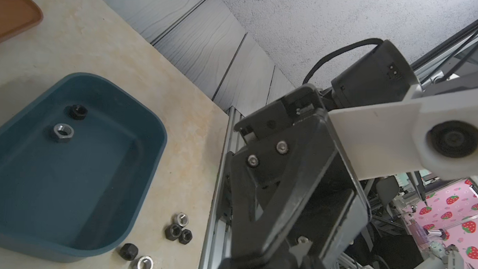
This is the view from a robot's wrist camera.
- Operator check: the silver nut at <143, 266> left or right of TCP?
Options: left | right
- left
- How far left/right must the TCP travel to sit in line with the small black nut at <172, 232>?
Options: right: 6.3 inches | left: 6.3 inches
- left: 6.3 inches
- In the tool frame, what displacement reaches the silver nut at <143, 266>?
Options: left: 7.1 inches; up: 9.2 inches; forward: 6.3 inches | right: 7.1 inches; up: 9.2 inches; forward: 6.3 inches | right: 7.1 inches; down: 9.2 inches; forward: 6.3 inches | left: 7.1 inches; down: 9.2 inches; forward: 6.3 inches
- left: 7.1 inches; down: 9.2 inches; forward: 6.3 inches
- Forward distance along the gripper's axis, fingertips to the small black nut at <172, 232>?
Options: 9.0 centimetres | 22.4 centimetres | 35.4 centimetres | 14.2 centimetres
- 22.4 centimetres
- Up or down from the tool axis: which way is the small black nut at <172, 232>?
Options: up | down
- down
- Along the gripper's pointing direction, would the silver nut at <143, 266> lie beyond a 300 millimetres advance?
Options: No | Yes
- No
